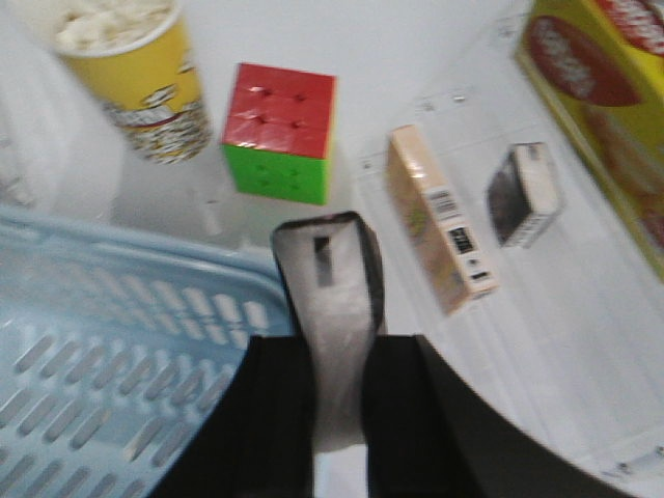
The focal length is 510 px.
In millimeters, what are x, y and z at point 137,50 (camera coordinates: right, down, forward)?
(-130, -127, 350)

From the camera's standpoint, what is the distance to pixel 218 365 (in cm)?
43.4

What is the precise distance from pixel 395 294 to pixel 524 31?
0.238 meters

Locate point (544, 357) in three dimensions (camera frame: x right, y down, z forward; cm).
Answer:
(19.1, 10.7, 45.7)

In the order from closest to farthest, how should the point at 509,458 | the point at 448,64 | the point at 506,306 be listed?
1. the point at 509,458
2. the point at 506,306
3. the point at 448,64

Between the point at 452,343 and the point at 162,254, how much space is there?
0.924ft

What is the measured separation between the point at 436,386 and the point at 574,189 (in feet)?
1.612

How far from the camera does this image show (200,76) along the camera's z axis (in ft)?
1.817

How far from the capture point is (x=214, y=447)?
7.9 centimetres

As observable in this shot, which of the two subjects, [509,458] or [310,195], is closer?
[509,458]

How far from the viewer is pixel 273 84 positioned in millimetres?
446

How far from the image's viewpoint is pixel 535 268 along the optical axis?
0.489 m

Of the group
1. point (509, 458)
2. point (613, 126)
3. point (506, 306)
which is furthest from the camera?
point (506, 306)

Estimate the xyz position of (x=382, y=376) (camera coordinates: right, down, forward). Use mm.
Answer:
(10, 27, 100)

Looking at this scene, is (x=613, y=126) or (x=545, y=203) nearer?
(x=613, y=126)

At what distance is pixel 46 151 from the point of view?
51.2 cm

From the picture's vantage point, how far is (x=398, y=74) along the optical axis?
567mm

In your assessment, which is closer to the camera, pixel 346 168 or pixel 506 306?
pixel 506 306

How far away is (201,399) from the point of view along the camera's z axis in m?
0.423

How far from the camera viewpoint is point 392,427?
0.281ft

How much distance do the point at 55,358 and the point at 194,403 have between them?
12.3 cm

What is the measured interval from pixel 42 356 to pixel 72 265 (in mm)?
175

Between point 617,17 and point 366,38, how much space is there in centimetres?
32.5
